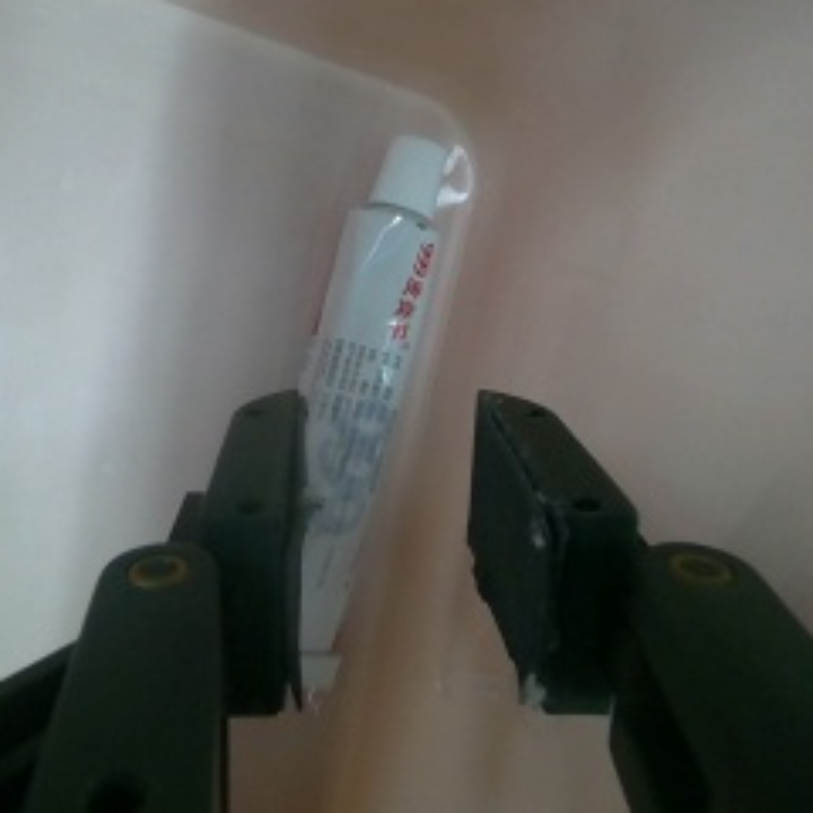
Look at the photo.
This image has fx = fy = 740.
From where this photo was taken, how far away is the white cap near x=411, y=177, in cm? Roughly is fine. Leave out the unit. 17
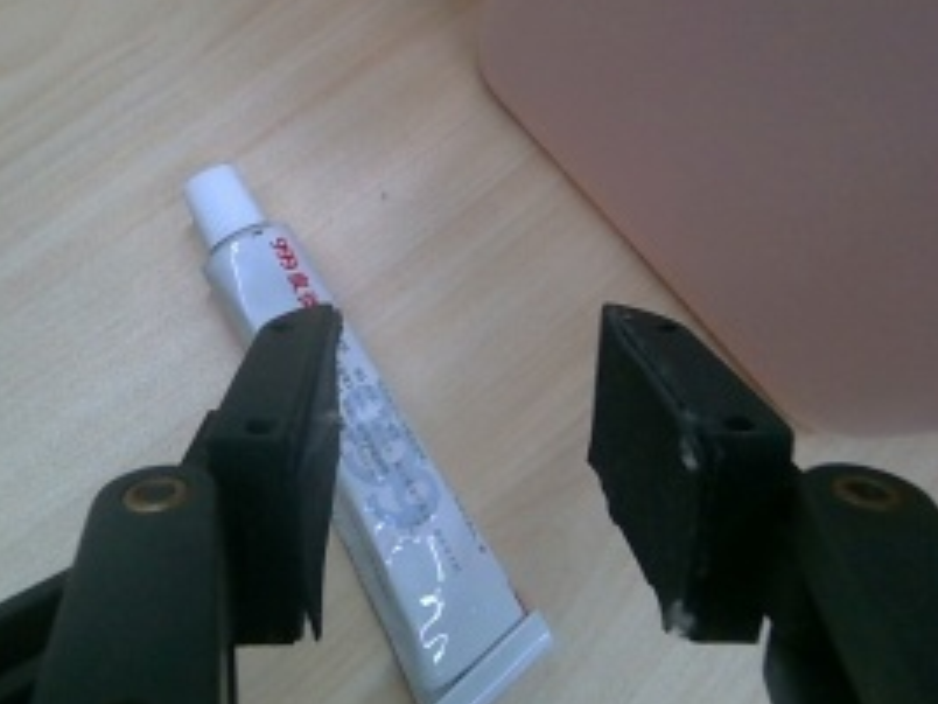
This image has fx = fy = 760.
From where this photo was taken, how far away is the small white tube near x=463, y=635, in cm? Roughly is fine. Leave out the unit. 16
